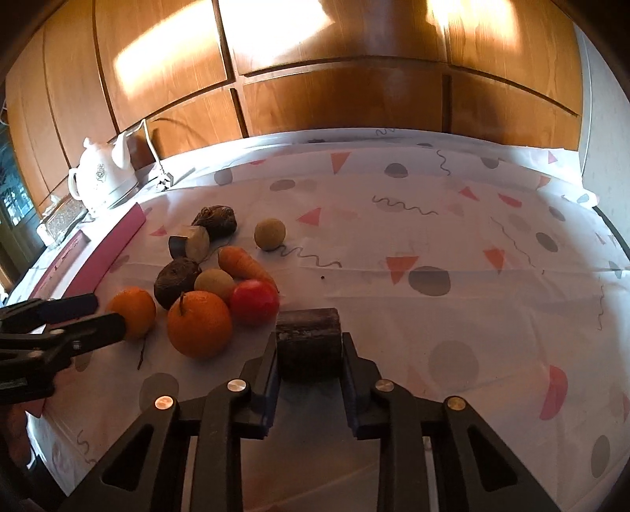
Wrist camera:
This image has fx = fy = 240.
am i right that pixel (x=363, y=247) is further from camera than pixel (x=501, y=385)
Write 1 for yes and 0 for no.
1
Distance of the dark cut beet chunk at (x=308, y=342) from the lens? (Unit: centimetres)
9.9
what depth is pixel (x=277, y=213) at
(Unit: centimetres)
23.6
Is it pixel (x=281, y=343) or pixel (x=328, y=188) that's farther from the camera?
pixel (x=328, y=188)
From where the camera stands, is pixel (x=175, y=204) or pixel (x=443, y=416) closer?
pixel (x=443, y=416)
